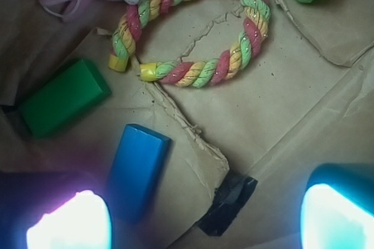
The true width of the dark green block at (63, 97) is 3.6 cm.
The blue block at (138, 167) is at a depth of 20.8 cm.
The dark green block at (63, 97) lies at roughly 21.3 cm from the camera.
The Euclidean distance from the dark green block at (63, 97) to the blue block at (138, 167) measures 8.1 cm.
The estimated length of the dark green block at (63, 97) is 7.1 cm.
